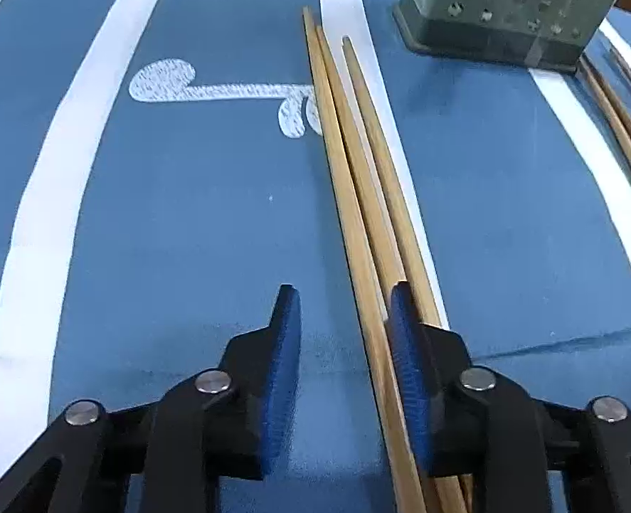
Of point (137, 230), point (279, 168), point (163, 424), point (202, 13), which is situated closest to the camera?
point (163, 424)

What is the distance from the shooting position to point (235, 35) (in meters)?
0.21

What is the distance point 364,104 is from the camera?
7.63 inches

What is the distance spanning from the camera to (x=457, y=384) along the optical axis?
0.08 m

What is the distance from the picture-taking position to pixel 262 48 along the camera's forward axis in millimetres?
210

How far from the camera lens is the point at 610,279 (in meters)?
0.16

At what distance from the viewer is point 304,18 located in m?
0.23

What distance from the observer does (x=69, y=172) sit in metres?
0.16

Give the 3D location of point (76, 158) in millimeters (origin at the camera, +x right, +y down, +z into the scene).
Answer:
(-101, -37, 161)

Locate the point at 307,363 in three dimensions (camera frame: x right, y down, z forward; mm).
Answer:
(-3, 33, 135)

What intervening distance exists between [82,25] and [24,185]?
0.12m

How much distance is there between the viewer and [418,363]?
0.09 meters

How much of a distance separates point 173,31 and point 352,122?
0.12 metres

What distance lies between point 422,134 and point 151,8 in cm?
17.7

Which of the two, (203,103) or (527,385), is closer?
(527,385)

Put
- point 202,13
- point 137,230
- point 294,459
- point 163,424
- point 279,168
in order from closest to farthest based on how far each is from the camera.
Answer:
point 163,424
point 294,459
point 137,230
point 279,168
point 202,13

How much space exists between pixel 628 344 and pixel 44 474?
0.20 m

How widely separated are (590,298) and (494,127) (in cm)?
9.8

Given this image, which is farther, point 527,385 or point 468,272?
point 468,272

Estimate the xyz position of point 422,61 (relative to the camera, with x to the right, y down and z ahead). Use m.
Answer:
(0.060, -0.107, 0.222)

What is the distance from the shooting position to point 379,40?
0.744 feet

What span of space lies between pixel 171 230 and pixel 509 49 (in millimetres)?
216
